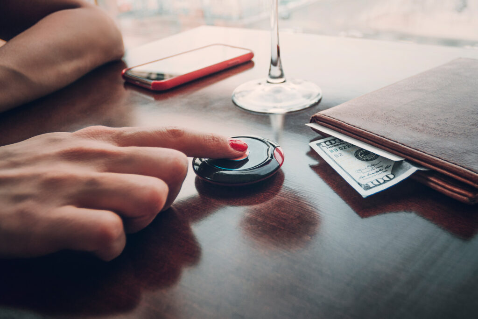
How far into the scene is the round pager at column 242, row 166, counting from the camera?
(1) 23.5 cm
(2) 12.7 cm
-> 1
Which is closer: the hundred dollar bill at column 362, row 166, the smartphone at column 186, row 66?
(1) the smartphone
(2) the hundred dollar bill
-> 2
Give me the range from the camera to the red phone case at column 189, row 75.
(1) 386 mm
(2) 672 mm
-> 1
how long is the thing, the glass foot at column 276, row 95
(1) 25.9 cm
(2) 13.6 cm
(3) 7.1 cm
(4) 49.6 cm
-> 3
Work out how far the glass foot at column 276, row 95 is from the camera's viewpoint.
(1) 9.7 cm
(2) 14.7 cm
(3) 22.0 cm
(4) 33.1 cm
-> 4
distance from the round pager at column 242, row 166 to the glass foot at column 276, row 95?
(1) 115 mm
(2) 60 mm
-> 1
